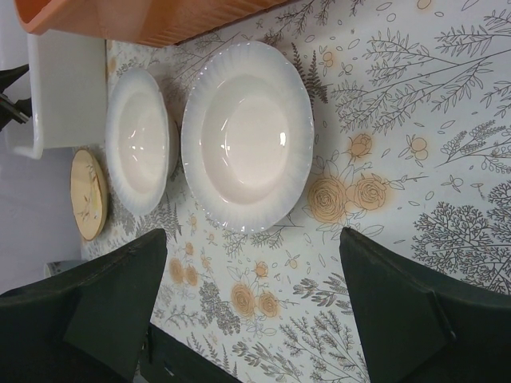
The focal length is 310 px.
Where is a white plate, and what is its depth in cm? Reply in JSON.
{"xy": [247, 135], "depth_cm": 33.0}
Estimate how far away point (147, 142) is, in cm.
48.3
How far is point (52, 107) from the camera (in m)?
0.510
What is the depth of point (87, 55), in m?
0.556
